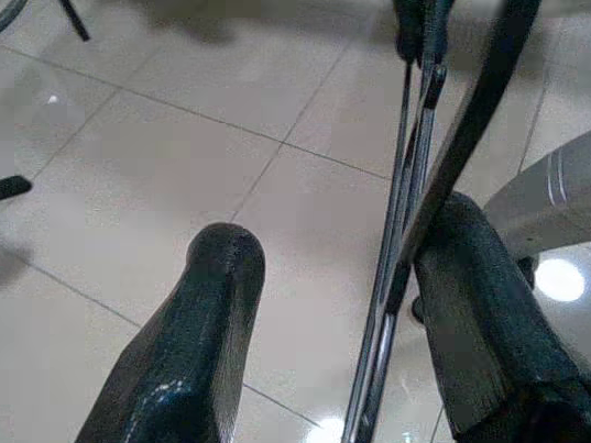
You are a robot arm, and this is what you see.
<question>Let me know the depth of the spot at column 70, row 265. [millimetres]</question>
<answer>Approximately 1009 millimetres.</answer>
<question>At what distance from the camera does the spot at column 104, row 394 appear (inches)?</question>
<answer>I'd say 2.5 inches.</answer>
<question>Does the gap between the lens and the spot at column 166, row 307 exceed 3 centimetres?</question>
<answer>yes</answer>
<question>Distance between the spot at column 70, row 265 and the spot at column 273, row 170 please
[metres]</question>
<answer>Straight line: 0.510 metres.</answer>
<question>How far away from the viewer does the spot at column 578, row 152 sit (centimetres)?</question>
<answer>The camera is 42.4 centimetres from the spot at column 578, row 152.</answer>
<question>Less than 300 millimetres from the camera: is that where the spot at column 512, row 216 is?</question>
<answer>no</answer>
